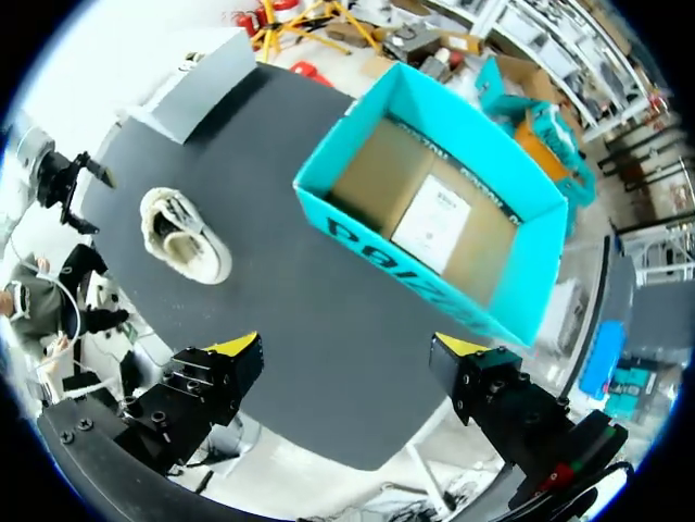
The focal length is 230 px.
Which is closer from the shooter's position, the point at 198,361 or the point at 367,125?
the point at 198,361

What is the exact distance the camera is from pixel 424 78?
10.86 inches

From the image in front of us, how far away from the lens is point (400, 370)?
0.382 m

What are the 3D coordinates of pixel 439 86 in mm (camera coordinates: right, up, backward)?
(146, 276, -274)

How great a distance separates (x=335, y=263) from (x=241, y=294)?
6.94 inches

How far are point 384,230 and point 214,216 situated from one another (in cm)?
32.3

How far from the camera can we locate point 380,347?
38.4cm

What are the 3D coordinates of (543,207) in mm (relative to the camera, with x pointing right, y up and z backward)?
(390, 101, -329)

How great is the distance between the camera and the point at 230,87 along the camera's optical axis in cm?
39.6

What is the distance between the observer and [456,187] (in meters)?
0.419

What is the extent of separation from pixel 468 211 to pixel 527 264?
0.164m

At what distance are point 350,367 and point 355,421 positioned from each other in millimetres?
126

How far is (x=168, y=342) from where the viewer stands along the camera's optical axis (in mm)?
349

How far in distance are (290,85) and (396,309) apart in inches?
21.46

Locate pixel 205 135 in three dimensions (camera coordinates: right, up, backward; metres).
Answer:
(-0.325, 0.277, -0.392)

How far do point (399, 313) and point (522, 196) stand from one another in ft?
1.125

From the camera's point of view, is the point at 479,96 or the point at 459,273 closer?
the point at 459,273

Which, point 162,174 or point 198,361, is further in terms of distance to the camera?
point 162,174

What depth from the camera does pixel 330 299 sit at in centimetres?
38.6

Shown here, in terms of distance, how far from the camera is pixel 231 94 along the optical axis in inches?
15.96

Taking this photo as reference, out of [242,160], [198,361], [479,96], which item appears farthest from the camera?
[479,96]

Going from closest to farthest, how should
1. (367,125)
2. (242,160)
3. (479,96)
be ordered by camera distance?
(367,125), (242,160), (479,96)

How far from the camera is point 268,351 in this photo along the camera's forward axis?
14.49 inches
